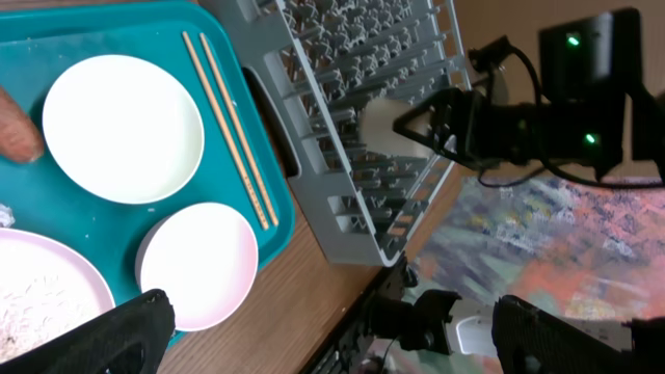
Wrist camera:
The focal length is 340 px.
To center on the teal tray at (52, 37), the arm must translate left.
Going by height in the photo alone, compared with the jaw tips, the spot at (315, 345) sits lower.
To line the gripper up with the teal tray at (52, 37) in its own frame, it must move 62 mm up.
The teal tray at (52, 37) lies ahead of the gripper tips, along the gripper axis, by 227 mm.
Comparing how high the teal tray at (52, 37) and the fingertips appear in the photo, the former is higher.
